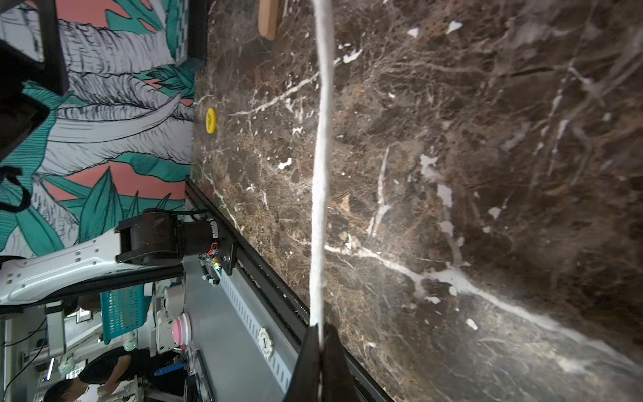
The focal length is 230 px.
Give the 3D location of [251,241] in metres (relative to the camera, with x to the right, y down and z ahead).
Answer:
(-0.108, 0.053, 0.363)

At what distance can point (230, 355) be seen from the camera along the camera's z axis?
17.27 inches

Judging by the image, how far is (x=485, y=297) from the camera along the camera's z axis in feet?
0.44

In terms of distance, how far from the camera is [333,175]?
0.23 metres

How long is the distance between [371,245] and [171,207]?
701 mm

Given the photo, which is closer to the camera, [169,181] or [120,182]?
[120,182]

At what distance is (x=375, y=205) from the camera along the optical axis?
190 millimetres

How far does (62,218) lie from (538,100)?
2.803ft

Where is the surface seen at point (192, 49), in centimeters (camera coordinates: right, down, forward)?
(-27.3, -32.0, 48.9)

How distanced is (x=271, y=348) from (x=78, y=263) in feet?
1.09

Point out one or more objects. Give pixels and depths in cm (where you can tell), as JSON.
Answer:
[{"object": "small yellow disc", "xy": [210, 120], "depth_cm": 48.4}, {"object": "white insole", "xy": [322, 166]}]

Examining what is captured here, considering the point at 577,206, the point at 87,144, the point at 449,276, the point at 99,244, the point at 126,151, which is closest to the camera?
the point at 577,206

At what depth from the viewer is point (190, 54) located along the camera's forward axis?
489 millimetres

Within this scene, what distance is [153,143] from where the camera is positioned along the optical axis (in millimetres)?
611

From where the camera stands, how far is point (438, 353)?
15.5 cm

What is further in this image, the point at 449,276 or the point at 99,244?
the point at 99,244

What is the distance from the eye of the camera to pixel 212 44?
0.48m

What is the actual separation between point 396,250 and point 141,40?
722mm
